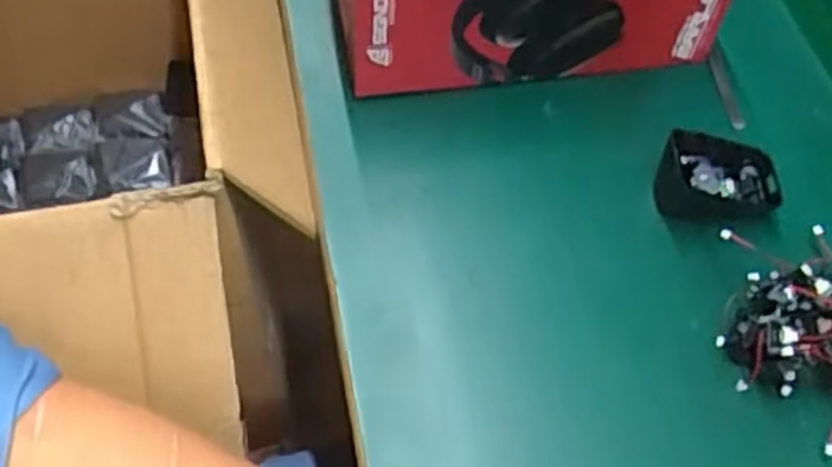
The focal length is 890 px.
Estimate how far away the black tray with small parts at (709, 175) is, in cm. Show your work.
Edge pixels: (652, 183), (780, 183)
Physical size ≈ 7.4 cm
Size in the image = 780 - 652 = 128 px
Distance from the camera = focal length * physical size / size in the image = 890 * 7.4 / 128 = 51.5 cm
